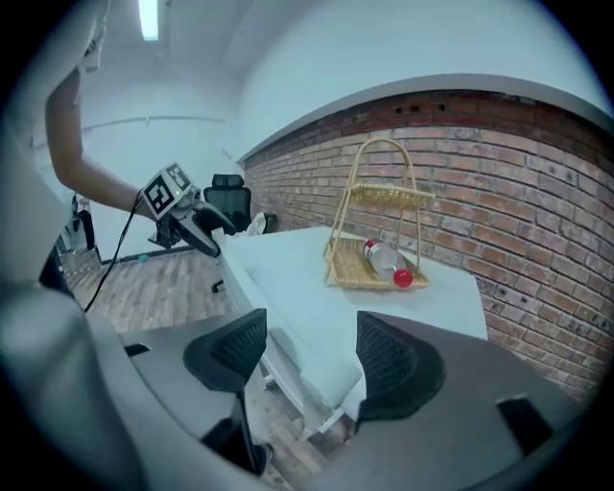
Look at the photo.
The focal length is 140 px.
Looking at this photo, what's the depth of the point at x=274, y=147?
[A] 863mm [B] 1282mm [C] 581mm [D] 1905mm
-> B
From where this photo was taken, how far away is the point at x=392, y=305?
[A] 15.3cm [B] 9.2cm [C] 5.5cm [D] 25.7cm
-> D
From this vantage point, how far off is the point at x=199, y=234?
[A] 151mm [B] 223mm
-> B
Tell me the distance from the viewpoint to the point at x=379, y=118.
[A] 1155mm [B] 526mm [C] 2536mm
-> B
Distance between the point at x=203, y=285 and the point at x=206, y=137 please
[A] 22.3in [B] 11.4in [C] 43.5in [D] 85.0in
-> D
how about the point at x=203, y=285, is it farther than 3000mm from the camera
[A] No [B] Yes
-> A
